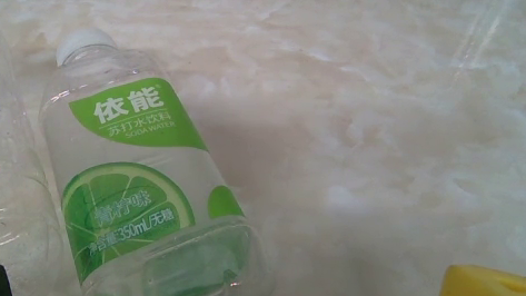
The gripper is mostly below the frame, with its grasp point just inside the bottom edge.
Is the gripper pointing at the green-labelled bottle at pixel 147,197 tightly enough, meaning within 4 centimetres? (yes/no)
Yes
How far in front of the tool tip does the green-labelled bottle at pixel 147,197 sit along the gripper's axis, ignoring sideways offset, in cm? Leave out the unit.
5
